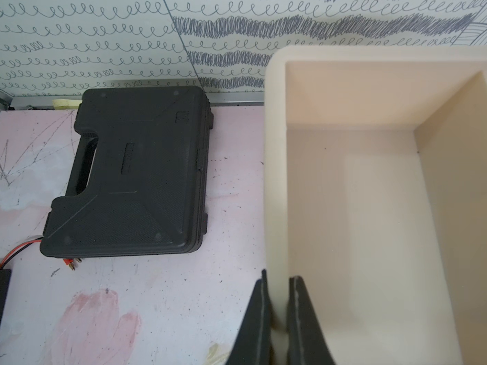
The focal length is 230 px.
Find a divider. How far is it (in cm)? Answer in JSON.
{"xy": [485, 196], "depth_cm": 12.5}
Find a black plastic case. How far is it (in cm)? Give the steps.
Pixel: (130, 208)
Endpoints: (122, 255), (132, 88)
Apparent size = sqrt((132 - 122)^2 + (255 - 88)^2) = 167 px
True size: about 22.5 cm
Depth = focal length * true size / apparent size = 230 * 22.5 / 167 = 31.0 cm
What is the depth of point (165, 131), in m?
0.33
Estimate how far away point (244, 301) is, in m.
0.32
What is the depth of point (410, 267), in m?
0.15
